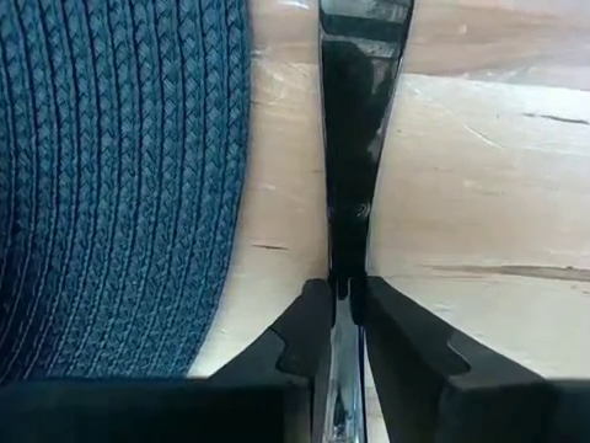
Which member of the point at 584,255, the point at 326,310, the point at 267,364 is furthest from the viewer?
the point at 584,255

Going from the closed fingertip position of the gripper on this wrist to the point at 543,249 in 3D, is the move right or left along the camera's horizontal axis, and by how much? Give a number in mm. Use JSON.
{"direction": "right", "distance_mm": 52}

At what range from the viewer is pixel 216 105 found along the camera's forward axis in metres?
0.092

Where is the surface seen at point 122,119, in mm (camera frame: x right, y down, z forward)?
(-40, -24, 94)

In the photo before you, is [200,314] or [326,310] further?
[200,314]

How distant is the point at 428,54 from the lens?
0.089 meters

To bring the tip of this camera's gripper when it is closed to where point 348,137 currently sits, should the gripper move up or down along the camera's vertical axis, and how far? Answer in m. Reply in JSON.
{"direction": "up", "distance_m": 0.039}

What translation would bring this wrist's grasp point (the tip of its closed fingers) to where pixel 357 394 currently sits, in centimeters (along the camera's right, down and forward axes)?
(0.5, 3.2, 0.8)

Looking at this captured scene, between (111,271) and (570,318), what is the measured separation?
12.7 cm

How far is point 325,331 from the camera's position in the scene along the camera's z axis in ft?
0.243

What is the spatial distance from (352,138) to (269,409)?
0.072m

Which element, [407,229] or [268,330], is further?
[407,229]

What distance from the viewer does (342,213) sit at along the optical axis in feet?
0.331

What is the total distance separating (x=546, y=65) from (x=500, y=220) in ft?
0.124

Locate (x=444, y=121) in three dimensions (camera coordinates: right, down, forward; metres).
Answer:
(0.035, -0.024, 0.094)

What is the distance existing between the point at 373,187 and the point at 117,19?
0.226 ft

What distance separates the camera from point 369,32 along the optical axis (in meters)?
0.088

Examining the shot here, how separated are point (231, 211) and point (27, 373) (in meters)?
0.078

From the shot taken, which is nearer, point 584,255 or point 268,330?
point 268,330

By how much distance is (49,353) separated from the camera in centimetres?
11.3

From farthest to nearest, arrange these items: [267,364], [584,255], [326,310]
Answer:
1. [584,255]
2. [326,310]
3. [267,364]

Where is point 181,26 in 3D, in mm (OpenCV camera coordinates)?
(-25, -42, 88)

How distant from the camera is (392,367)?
0.259 feet

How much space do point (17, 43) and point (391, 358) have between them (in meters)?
0.105

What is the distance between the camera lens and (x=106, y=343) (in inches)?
4.40

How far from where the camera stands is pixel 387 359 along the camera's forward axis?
82 millimetres

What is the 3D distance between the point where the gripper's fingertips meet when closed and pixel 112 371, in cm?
7.0
